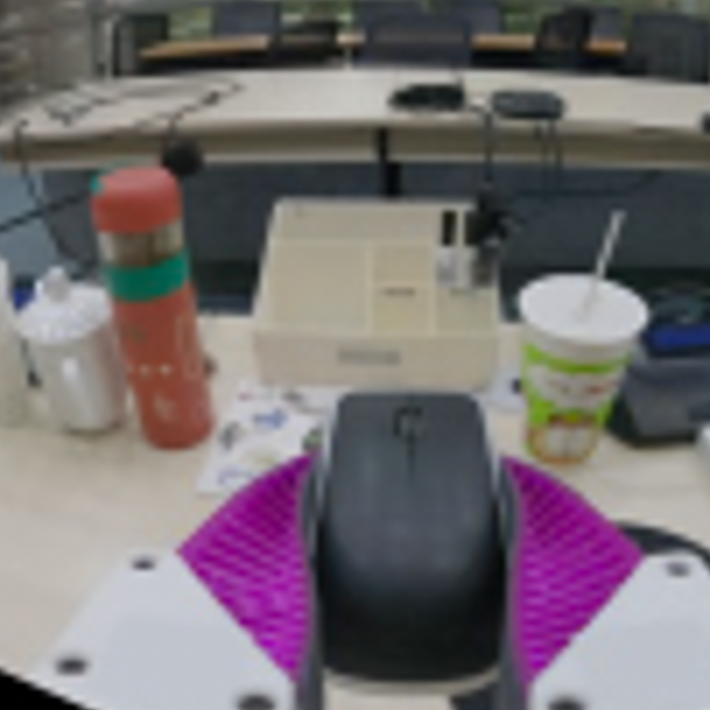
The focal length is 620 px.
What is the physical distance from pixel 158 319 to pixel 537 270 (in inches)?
68.53

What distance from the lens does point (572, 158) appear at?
57.62 inches

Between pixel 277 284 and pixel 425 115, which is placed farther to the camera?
pixel 425 115

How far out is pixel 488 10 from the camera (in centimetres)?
383.5

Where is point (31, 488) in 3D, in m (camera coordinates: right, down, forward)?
(-0.264, 0.122, 0.447)

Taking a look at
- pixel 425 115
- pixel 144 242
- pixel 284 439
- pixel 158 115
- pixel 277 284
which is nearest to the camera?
pixel 144 242

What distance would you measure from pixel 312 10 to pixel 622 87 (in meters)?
3.406

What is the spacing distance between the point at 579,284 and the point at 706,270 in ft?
6.336

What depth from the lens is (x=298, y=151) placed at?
149.7 centimetres

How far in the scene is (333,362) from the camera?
1.806ft

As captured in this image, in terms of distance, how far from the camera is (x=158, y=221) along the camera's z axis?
40.0 centimetres

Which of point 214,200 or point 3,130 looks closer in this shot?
point 3,130

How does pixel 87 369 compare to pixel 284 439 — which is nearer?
pixel 87 369

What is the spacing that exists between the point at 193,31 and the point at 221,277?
3.456 m

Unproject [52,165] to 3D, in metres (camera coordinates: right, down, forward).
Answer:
(-0.899, -0.509, 1.587)

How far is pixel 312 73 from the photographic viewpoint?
6.785ft

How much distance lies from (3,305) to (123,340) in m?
0.130

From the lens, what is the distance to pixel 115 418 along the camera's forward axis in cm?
51.2

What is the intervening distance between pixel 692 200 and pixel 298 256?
1.779 m

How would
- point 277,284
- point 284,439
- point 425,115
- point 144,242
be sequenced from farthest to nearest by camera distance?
point 425,115 > point 277,284 > point 284,439 > point 144,242

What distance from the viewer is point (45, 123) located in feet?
5.394

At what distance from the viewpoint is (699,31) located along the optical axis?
240.5 centimetres

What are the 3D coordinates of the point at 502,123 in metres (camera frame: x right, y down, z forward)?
(0.362, -0.563, 1.404)
